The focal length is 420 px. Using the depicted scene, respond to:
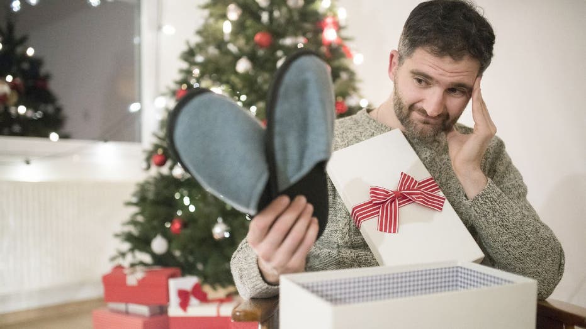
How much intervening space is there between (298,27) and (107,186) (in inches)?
66.2

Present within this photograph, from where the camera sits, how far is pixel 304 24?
7.10ft

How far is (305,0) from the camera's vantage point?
7.16ft

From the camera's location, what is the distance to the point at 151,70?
3.15 m

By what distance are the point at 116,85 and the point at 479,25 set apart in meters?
2.61

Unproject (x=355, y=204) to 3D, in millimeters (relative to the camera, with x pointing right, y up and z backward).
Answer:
(142, -90, -958)

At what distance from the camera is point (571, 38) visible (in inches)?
57.7

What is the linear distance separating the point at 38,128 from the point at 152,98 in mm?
787

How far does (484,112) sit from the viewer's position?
1054 millimetres

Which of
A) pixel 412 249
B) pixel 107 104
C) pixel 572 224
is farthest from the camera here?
pixel 107 104

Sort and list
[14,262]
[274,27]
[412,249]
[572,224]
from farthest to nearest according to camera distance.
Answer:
[14,262]
[274,27]
[572,224]
[412,249]

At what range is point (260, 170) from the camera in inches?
21.6

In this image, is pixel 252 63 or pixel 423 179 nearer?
pixel 423 179

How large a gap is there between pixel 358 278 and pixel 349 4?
2.38 metres

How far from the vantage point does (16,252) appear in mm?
2496

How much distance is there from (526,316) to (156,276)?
1.78 m

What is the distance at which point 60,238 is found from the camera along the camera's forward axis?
104 inches

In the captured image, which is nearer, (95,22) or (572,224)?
(572,224)

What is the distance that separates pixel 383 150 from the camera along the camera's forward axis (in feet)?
3.46

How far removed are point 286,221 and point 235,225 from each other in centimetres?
150

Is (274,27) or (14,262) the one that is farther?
(14,262)

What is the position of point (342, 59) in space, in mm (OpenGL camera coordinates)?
(256, 548, -2195)

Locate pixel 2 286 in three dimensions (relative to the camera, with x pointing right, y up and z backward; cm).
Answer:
(-169, -71, -246)
